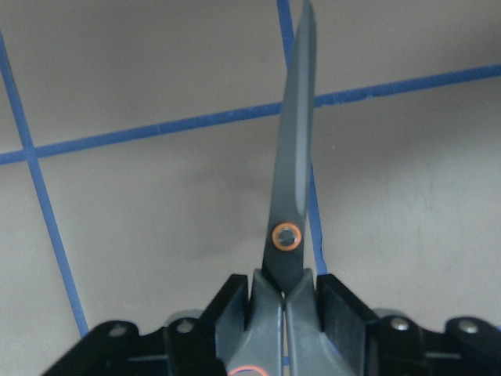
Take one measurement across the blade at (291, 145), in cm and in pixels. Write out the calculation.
True span ≈ 1.2 cm
Edges: (278, 144), (309, 147)
Apparent span = √((309 - 278)² + (147 - 144)²) = 31 px
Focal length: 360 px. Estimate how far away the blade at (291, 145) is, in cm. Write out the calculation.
Depth = focal length · true span / apparent span = 360 · 1.2 / 31 = 13.9 cm
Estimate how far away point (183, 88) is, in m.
0.311
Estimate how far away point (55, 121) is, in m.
0.318
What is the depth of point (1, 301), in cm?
35.2
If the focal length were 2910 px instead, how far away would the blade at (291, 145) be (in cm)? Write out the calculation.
Depth = focal length · true span / apparent span = 2910 · 1.2 / 31 = 112.6 cm
